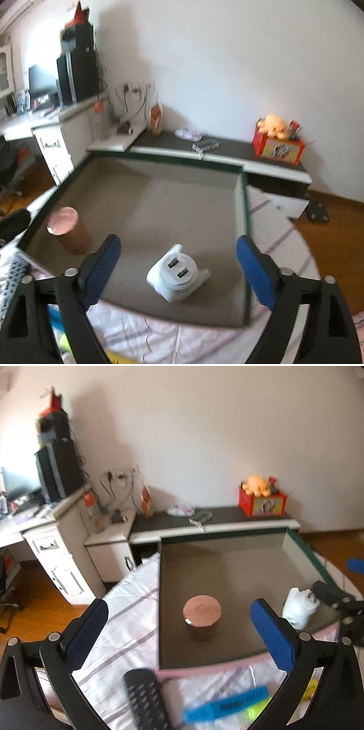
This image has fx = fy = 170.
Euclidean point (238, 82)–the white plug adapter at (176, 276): 1137mm
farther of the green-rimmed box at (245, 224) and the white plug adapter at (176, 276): the green-rimmed box
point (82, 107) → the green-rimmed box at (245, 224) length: 1086mm
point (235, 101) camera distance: 1017mm
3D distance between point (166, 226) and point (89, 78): 1161mm
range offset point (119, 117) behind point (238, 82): 275mm
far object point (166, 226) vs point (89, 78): point (89, 78)
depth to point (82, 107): 861mm
